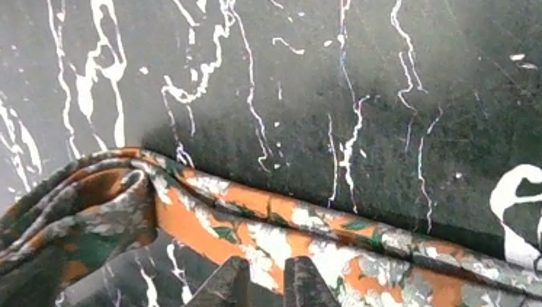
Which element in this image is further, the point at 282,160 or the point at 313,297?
the point at 282,160

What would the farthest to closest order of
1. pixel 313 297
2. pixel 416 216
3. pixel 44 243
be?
1. pixel 44 243
2. pixel 416 216
3. pixel 313 297

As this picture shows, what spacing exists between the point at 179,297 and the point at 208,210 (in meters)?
0.093

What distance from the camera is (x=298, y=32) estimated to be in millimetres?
200

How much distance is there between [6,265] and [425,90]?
17.2 centimetres

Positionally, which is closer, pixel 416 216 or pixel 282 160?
pixel 416 216

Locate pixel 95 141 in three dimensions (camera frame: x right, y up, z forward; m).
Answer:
(-0.087, 0.005, 0.320)

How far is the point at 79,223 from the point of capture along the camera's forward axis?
0.854 ft

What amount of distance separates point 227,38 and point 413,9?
7.6 centimetres

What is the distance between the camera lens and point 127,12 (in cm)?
26.0

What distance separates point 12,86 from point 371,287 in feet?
0.846

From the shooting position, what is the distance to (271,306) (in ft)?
0.878

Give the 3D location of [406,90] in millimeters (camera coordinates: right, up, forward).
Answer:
(39, 18, 180)

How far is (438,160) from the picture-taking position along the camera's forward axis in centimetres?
18.1

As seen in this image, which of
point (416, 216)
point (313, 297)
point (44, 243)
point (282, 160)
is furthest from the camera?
point (44, 243)

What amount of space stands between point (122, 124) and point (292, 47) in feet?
0.392

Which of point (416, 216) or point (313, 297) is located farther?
point (416, 216)

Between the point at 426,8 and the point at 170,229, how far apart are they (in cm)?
15.8

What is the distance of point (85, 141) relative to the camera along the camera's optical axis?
0.326m

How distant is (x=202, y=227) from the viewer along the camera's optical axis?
25.2cm

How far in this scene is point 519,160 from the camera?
0.534ft

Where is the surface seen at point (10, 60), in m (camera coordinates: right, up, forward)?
(-0.141, 0.050, 0.352)

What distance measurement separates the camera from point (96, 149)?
1.054 feet
